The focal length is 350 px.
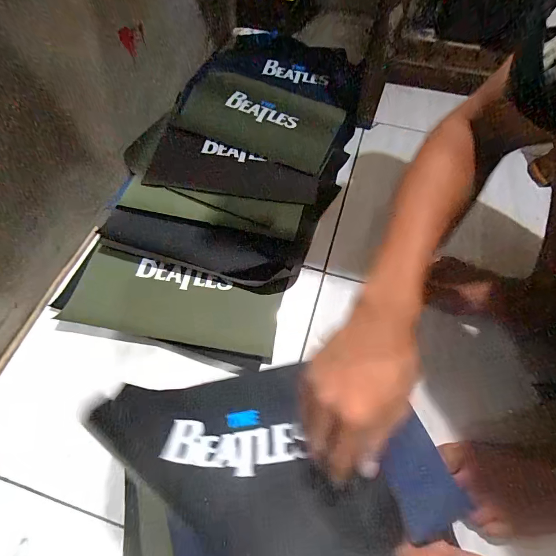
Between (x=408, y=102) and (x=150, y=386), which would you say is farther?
(x=408, y=102)

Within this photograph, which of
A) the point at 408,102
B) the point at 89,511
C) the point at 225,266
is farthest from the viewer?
the point at 408,102

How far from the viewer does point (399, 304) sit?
0.281m

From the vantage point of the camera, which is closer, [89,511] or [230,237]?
[89,511]

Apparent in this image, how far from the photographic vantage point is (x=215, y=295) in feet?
1.801

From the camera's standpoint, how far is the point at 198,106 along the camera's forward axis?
705 mm

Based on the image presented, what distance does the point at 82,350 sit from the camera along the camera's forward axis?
501 mm

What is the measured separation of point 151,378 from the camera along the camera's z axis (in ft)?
1.574

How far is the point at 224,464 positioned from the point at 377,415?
0.601 ft

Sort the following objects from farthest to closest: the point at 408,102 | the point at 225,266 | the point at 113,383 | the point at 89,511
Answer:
the point at 408,102 > the point at 225,266 > the point at 113,383 > the point at 89,511

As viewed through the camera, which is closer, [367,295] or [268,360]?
[367,295]

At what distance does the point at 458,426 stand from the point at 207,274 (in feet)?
1.354

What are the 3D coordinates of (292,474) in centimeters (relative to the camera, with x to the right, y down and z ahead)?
(1.4, 18.6, 32.9)

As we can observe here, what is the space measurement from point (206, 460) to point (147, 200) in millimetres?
464

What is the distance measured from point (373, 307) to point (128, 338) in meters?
0.374

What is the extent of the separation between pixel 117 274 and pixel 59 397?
0.195m

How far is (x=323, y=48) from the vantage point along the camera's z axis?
821 mm

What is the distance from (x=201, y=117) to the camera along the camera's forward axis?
706mm

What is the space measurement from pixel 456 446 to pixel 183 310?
1.359 feet

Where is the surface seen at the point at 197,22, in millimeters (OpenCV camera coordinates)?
(-158, -500, 679)

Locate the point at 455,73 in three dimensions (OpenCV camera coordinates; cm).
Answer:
(37.7, -43.6, 74.0)

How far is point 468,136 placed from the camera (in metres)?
0.329

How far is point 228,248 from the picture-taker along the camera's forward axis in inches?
22.72
